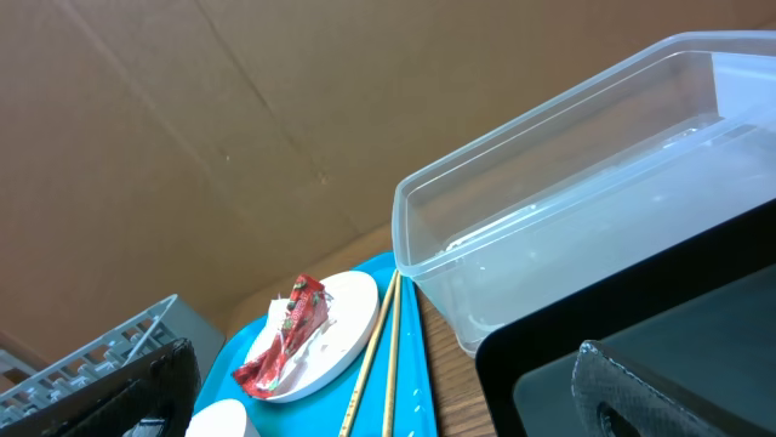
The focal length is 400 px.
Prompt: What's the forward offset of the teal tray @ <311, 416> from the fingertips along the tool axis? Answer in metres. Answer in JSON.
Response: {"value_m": 0.183}

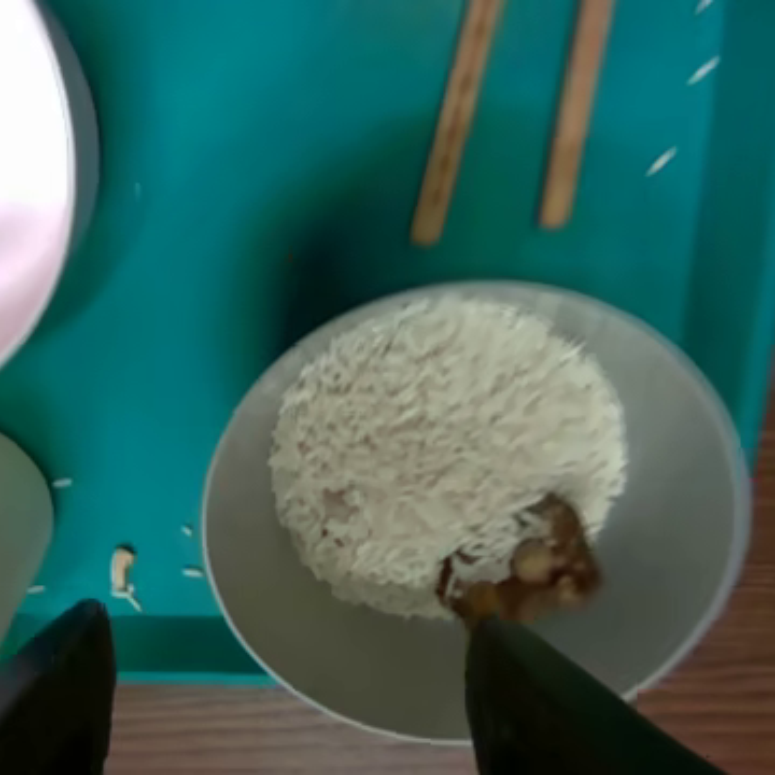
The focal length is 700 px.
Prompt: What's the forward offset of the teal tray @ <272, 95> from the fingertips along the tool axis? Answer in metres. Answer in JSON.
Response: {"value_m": 0.114}

